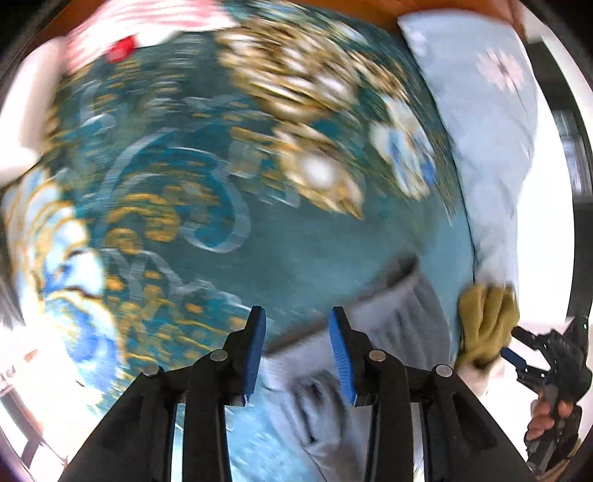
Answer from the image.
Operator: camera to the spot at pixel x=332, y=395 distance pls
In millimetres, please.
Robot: 211 millimetres.
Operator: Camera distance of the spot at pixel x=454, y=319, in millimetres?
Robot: 404 millimetres.
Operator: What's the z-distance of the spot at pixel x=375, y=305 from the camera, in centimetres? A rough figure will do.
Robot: 26 centimetres.
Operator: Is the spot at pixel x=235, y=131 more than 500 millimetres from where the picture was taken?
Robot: No.
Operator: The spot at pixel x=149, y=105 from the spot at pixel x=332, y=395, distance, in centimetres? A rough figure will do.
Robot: 34 centimetres.
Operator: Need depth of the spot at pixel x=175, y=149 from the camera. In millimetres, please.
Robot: 157 millimetres.
